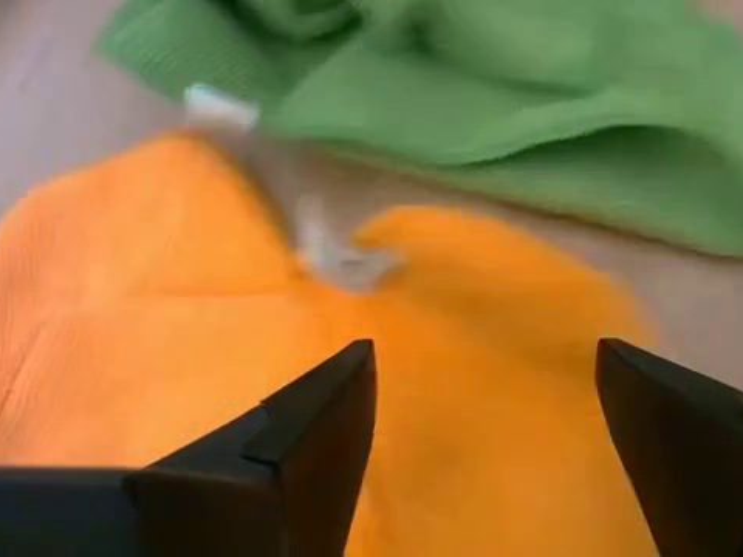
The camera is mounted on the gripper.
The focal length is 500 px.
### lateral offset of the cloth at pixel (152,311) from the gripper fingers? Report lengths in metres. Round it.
Left 0.10 metres

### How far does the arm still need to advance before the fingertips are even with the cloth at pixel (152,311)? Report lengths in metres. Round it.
About 0.05 metres

